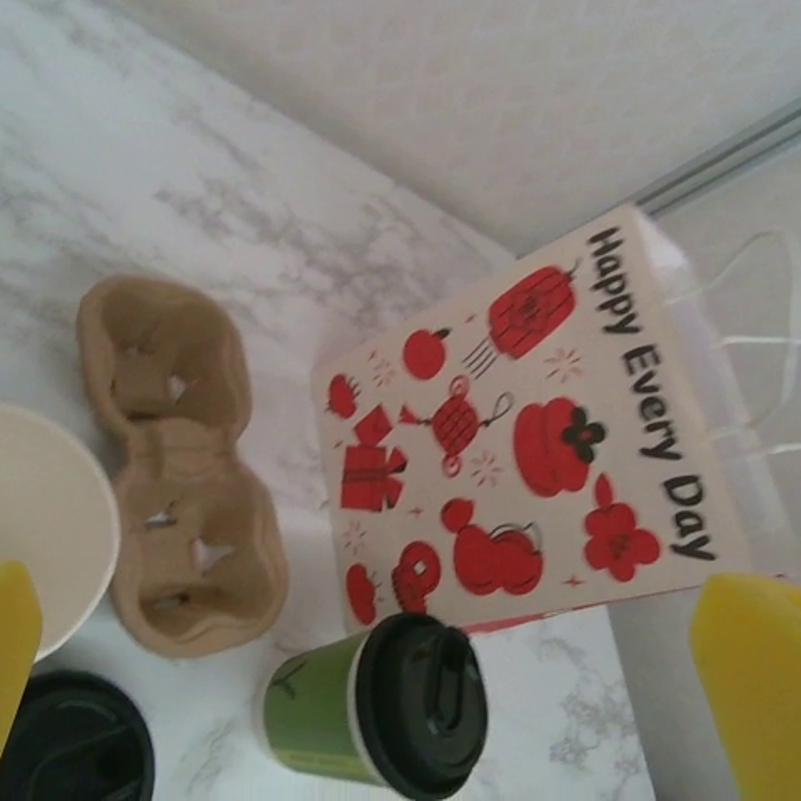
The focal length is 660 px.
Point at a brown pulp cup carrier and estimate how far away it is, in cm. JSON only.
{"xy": [167, 384], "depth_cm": 41.7}
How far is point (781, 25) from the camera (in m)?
0.639
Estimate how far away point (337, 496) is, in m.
0.487
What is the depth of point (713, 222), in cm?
80.9
